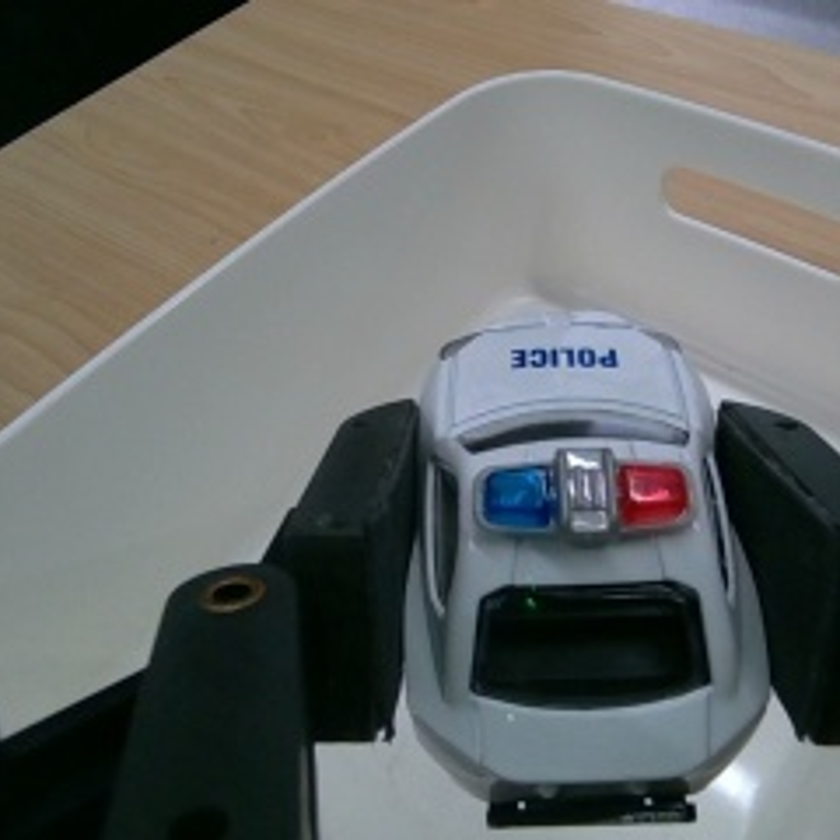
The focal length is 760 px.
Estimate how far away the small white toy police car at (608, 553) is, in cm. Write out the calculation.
Real size ≈ 3.7 cm
Edges: (415, 563), (740, 547)
Size in pixels = √((740 − 415)² + (563 − 547)²) = 325 px
Depth = focal length × real size / size in pixels = 760 × 3.7 / 325 = 8.7 cm
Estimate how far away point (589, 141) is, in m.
0.27
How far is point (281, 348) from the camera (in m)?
0.24
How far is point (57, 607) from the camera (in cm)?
20.9
